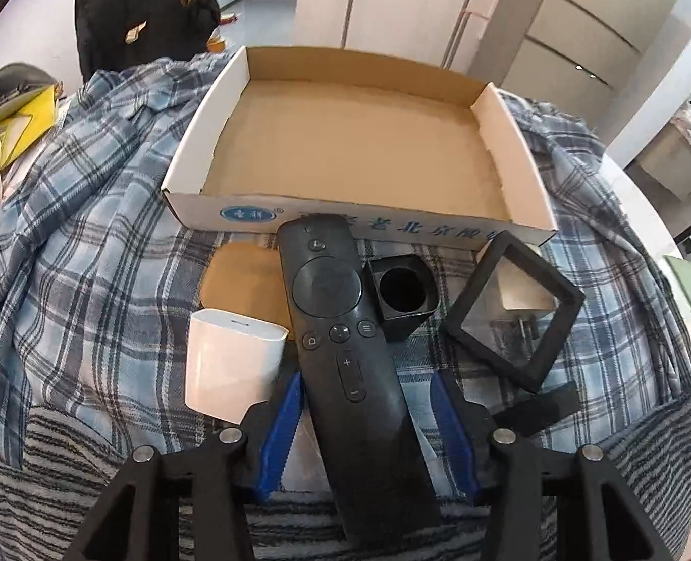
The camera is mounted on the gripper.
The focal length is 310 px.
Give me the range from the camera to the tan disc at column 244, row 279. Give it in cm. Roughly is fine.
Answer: 15 cm.
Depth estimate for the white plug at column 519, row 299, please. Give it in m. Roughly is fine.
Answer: 0.16 m.
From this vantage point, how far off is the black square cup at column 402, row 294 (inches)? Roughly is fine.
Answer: 6 in.
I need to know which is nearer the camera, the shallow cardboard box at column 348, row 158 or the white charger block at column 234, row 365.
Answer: The white charger block.
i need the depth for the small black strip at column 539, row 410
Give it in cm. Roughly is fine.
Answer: 12 cm.
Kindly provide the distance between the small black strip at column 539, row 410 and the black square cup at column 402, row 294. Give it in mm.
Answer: 95 mm.
